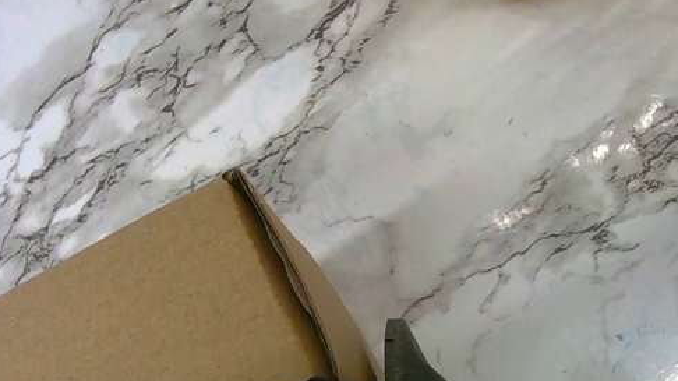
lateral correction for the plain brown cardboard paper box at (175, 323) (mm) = 36 to the left
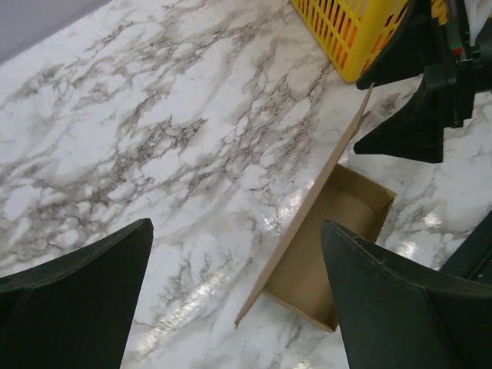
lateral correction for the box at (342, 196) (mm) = 138 to the right
